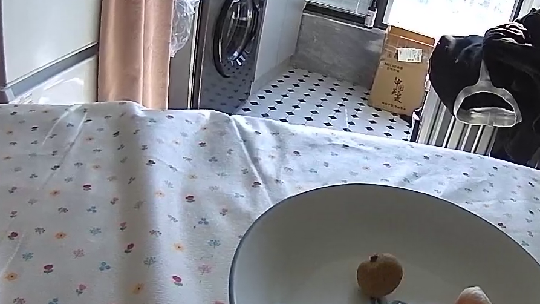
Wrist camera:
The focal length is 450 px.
- the brown kiwi at pixel (380, 275)_width: 1.1 in
- distance camera to the white bowl at pixel (299, 256): 10.7 in
- estimated depth of the brown kiwi at pixel (380, 275): 10.5 in
